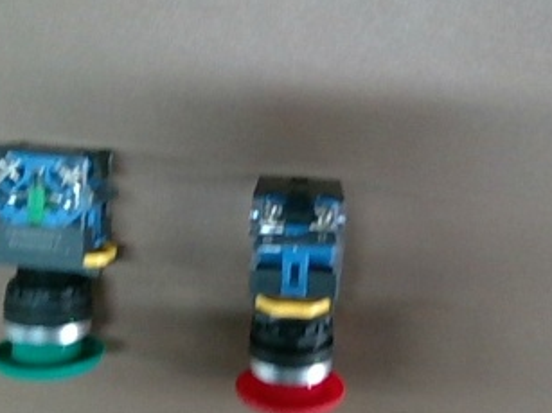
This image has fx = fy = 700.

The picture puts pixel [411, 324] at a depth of 25.7 centimetres.
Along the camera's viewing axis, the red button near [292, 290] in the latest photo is 22.3 centimetres out.
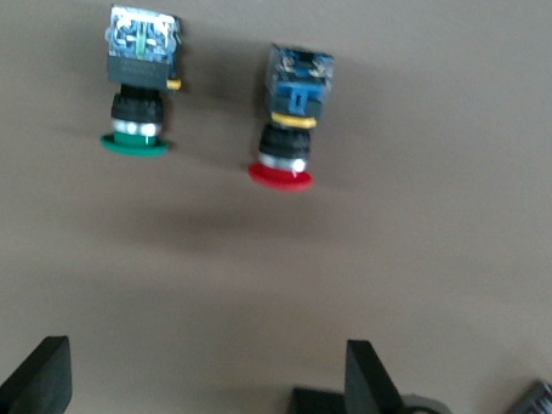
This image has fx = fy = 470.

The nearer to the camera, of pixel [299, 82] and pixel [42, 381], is pixel [42, 381].
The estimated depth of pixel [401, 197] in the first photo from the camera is 24.7 centimetres.
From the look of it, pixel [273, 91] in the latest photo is 24.4 centimetres from the camera.
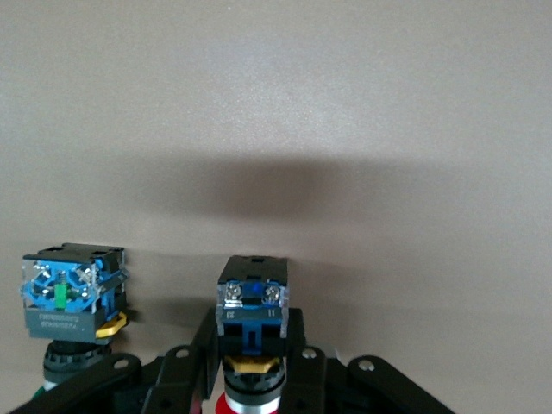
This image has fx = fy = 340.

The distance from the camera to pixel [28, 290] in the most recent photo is 14.7 centimetres.
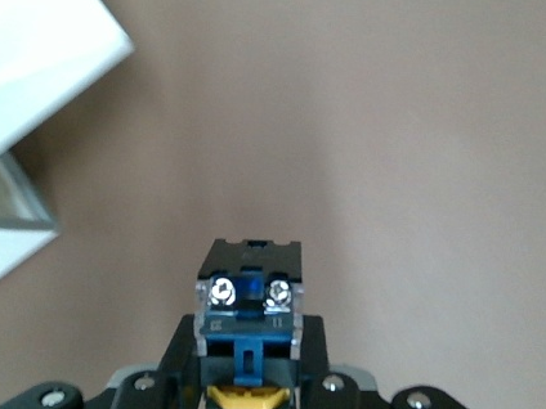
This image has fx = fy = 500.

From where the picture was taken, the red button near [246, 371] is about 14.4 centimetres away.
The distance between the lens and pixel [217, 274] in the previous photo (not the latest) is 17.2 centimetres.
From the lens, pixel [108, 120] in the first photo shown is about 25.0 centimetres away.
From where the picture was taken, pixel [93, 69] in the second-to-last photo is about 15.7 centimetres away.
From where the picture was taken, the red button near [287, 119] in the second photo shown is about 24.7 centimetres away.
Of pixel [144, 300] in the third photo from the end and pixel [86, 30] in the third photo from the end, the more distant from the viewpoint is pixel [144, 300] in the third photo from the end.
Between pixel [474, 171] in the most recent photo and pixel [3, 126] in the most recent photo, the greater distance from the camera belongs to pixel [474, 171] in the most recent photo.
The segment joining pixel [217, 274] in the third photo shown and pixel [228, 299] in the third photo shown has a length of 3.2 centimetres.
